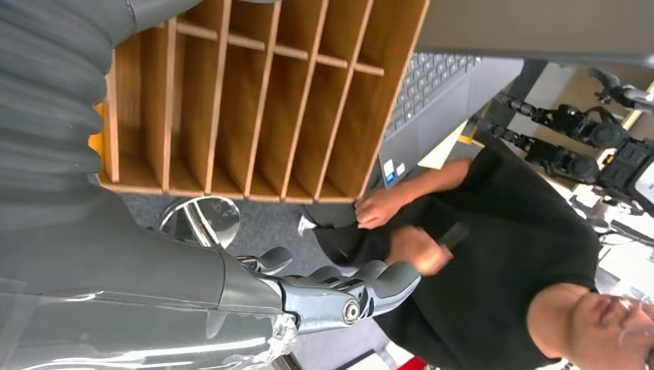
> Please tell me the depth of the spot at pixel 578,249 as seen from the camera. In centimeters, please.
61.8
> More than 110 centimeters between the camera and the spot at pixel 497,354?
No.
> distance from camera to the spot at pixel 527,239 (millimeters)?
656
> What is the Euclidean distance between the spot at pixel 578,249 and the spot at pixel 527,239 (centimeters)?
8.2
